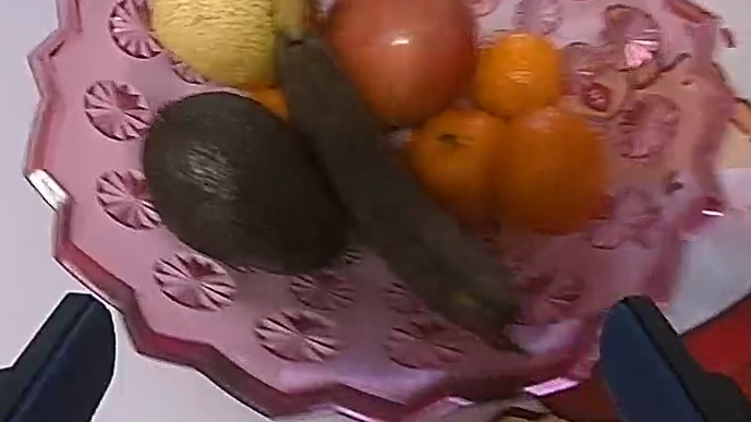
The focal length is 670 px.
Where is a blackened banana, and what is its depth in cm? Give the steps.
Location: (386, 192)
Edge pixels: (276, 60), (506, 344)
Size in pixels = sqrt((506 - 276)^2 + (344 - 60)^2) = 365 px
Physical size: about 12.5 cm
Distance from the camera = focal length * physical size / size in pixels = 670 * 12.5 / 365 = 22.9 cm
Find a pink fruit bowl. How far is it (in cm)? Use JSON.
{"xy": [353, 365], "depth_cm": 20.3}
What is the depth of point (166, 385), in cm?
25.5
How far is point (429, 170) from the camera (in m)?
0.256
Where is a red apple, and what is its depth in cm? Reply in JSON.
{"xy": [401, 48], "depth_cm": 25.9}
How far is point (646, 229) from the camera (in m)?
0.216
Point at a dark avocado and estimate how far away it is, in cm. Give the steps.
Location: (233, 180)
Edge pixels: (181, 98), (289, 274)
Size in pixels = sqrt((289 - 181)^2 + (274 - 98)^2) = 206 px
Physical size: about 7.2 cm
Distance from the camera = focal length * physical size / size in pixels = 670 * 7.2 / 206 = 23.4 cm
